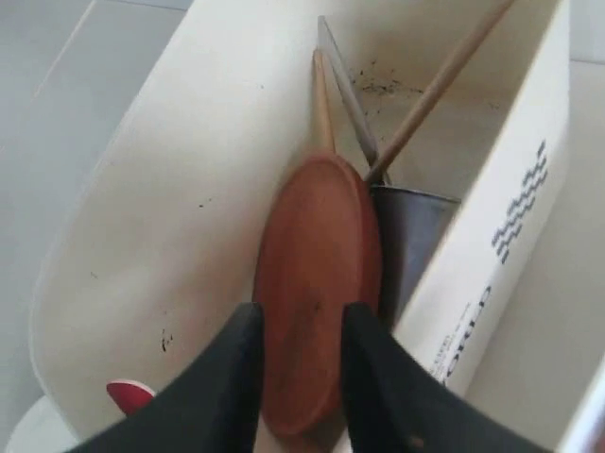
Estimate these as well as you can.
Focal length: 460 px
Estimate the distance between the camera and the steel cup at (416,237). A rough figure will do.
21 cm
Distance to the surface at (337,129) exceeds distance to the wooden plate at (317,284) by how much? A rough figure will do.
10 cm
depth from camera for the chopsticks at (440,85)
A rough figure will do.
29 cm
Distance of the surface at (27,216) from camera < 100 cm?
yes
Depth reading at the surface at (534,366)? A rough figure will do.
23 cm
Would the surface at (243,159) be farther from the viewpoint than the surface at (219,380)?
yes
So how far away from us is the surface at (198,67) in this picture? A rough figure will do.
25 cm
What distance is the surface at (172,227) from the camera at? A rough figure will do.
27 cm
